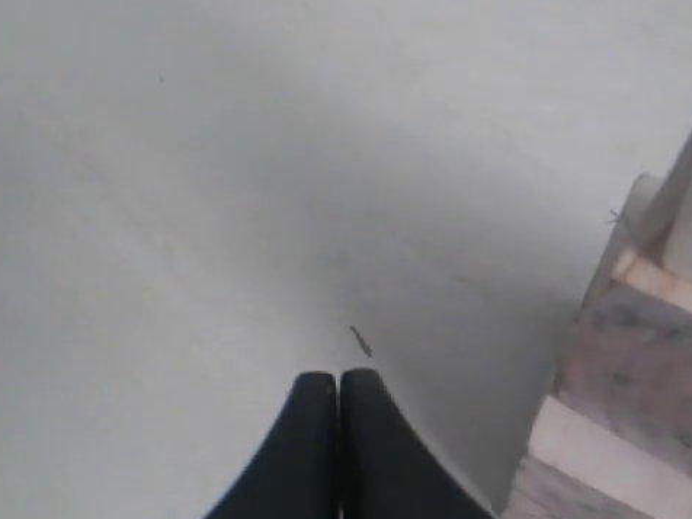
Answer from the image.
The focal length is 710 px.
the surface at (x=163, y=57) z distance from camera: 34.6 centimetres
the surface at (x=436, y=178)/the surface at (x=608, y=287) farther from lens: The surface at (x=436, y=178)
the surface at (x=467, y=306) depth (from camera): 26.3 centimetres
the surface at (x=214, y=256) depth estimate: 28.8 centimetres
camera proximity the surface at (x=675, y=348) vs the surface at (x=133, y=509): The surface at (x=675, y=348)
Distance (the surface at (x=675, y=348), the surface at (x=608, y=287)): 1.5 centimetres
the surface at (x=467, y=306) → the surface at (x=163, y=57) length: 19.5 centimetres
straight-line distance the surface at (x=133, y=509) to the surface at (x=436, y=178): 16.6 centimetres
